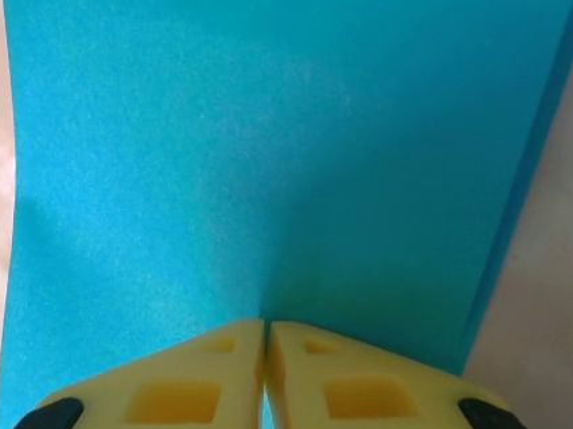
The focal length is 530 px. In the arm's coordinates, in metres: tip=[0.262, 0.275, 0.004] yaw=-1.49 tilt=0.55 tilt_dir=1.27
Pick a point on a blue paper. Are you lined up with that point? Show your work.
Blue paper: at (295, 32)
Where the gripper would land: (274, 343)
Error right in the image ≈ 0.005 m
Error up in the image ≈ 0.055 m
Image right, in the arm's axes = (cos(yaw), sin(yaw)) = (cos(-1.49), sin(-1.49)) = (0.081, -0.997)
Image up, in the arm's axes = (-sin(yaw), cos(yaw)) = (0.997, 0.081)
Move = error right × image right + error up × image up = 0.005 × (0.081, -0.997) + 0.055 × (0.997, 0.081) = (0.055, -0.001) m
Goal = tip + move = (0.262, 0.275) + (0.055, -0.001) = (0.317, 0.274) m
Distance to move = √(0.055² + (-0.001)²) = 0.055 m
Lined up (within 0.02 m)? 0.055 ≥ 0.02, so no
